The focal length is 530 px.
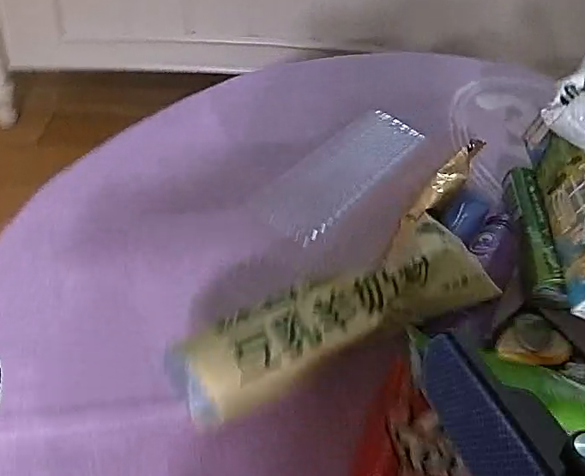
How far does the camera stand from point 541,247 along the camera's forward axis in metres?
0.225

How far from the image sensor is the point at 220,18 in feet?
3.292

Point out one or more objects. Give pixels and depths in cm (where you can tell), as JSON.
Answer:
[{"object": "purple cloth", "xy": [87, 307], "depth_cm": 20.0}, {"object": "clear plastic tray", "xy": [336, 178]}, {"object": "pale yellow packet", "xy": [328, 316], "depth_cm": 17.7}]

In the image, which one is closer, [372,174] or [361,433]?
[361,433]

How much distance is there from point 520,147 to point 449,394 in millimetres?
256

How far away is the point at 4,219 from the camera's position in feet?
3.075

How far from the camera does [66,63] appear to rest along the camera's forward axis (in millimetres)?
1073

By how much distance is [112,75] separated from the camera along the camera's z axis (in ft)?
4.293

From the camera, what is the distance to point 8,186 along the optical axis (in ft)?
3.269

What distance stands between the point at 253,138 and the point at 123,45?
2.983 ft

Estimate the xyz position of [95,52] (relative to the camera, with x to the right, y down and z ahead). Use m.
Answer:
(-0.427, -0.407, 1.054)

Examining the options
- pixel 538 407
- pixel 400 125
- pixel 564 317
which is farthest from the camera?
pixel 400 125

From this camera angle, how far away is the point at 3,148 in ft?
3.529

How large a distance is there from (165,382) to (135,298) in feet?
0.130

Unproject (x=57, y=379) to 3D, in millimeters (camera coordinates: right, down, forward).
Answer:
(-85, 54, 178)

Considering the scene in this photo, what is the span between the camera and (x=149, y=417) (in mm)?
176

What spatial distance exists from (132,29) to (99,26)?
0.246 ft

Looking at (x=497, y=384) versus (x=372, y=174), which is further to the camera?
(x=372, y=174)
